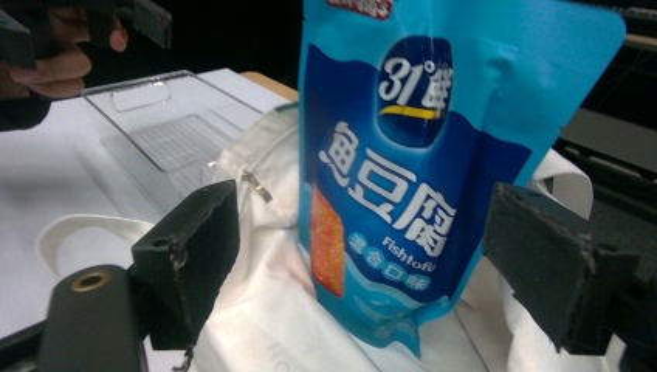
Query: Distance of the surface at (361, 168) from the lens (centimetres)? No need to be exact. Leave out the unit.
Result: 22
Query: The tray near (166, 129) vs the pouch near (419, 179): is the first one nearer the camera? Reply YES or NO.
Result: NO
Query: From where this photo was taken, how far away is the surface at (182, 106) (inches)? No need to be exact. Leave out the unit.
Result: 23
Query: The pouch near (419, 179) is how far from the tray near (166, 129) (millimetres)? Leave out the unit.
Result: 472
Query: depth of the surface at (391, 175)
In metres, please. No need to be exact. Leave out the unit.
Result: 0.21
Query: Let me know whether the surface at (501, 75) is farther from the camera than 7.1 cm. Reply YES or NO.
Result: YES
